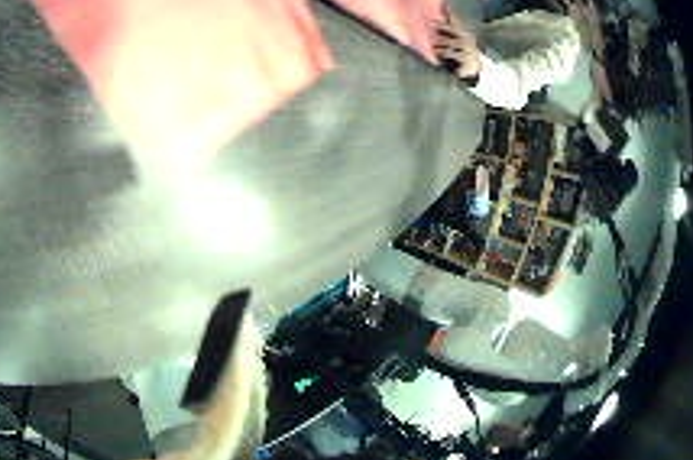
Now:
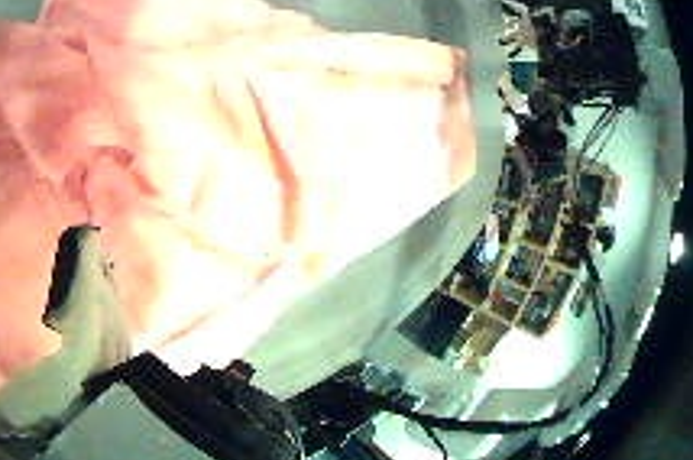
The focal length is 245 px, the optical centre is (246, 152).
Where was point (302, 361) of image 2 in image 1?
[300, 235]
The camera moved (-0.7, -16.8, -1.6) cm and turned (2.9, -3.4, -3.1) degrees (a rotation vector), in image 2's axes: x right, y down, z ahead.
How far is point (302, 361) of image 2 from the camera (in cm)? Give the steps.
Same point in image 1: (300, 235)
Lens distortion: too large to triangulate
Estimated depth ≈ 24.8 cm
